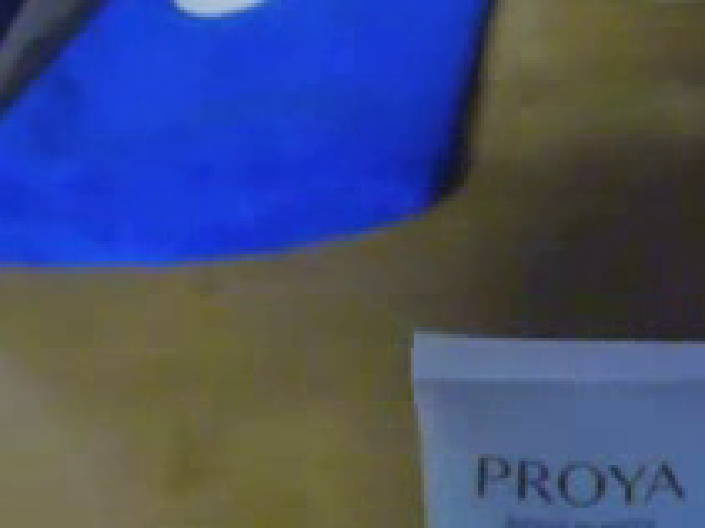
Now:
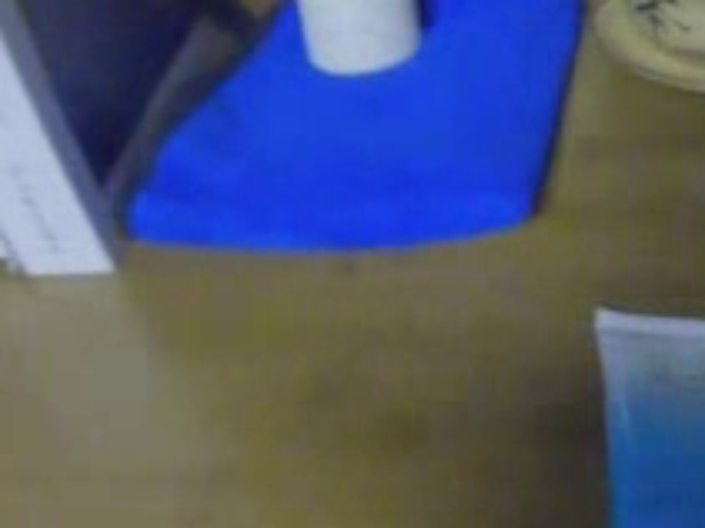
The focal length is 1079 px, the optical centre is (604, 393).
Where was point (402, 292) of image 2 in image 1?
[282, 312]
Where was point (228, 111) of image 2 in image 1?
[65, 90]
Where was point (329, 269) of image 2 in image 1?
[193, 283]
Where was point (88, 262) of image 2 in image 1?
out of view
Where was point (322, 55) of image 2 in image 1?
out of view
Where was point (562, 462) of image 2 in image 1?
out of view
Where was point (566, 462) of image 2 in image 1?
out of view
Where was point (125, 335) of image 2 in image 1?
out of view
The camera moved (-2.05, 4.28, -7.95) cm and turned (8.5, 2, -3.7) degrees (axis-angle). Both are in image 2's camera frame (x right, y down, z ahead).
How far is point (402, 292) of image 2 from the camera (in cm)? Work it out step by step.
Same point in image 1: (282, 312)
Lens distortion: too large to triangulate
Depth by eye ≈ 31.1 cm
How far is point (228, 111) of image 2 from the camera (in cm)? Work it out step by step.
Same point in image 1: (65, 90)
Lens distortion: too large to triangulate
Depth by eye ≈ 34.3 cm
